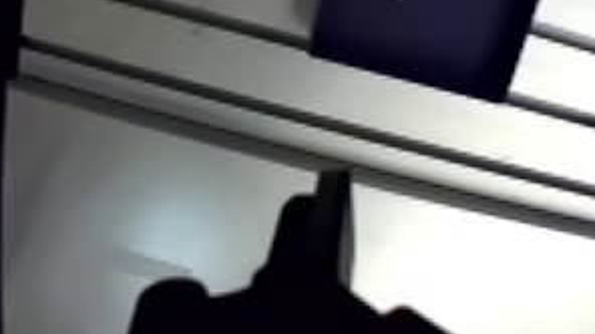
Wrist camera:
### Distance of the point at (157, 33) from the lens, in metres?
0.498

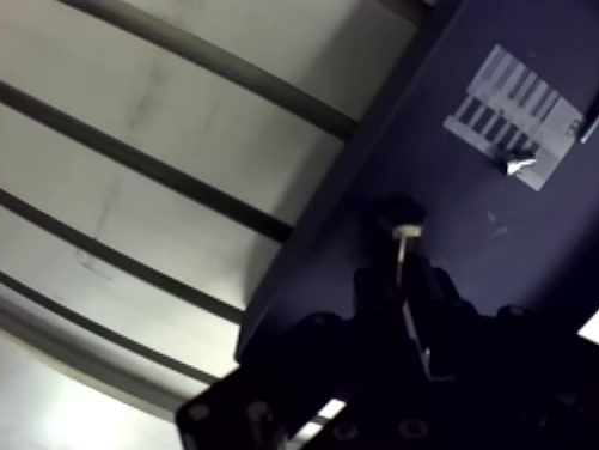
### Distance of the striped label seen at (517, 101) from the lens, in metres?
0.147

